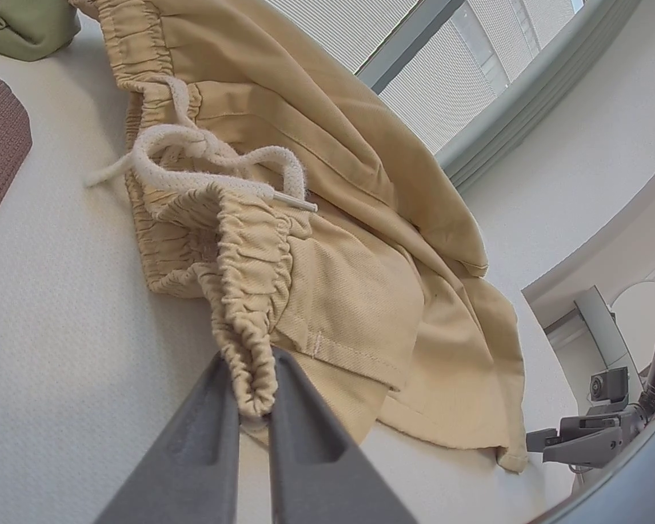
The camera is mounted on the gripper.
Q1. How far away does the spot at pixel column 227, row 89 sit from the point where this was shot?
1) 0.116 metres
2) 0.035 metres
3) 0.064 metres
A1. 1)

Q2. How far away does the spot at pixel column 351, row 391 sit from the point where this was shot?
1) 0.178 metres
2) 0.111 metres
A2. 2)

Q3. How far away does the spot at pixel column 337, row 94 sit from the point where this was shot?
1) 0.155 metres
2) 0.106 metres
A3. 1)

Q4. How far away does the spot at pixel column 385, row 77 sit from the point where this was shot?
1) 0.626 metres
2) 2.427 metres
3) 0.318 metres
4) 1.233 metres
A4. 4)

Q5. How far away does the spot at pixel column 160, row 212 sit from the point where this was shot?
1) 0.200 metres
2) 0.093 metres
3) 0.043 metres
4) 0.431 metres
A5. 2)

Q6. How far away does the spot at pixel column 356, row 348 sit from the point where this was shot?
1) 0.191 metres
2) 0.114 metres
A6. 2)

